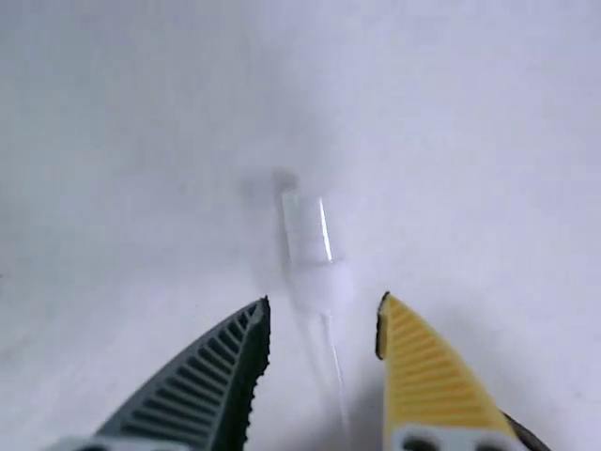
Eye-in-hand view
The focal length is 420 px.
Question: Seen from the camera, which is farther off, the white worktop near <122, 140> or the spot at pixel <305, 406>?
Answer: Probably the spot at pixel <305, 406>.

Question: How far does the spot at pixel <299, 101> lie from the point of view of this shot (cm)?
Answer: Somewhere near 16.8cm.

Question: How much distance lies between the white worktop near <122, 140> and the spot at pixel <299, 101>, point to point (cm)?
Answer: approx 6.8cm

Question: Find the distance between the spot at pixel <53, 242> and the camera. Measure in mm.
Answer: I'd estimate 146mm.

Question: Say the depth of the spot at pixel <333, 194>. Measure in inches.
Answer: Estimated at 7.0in.

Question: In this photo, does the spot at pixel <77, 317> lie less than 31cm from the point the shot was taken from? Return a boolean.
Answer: true

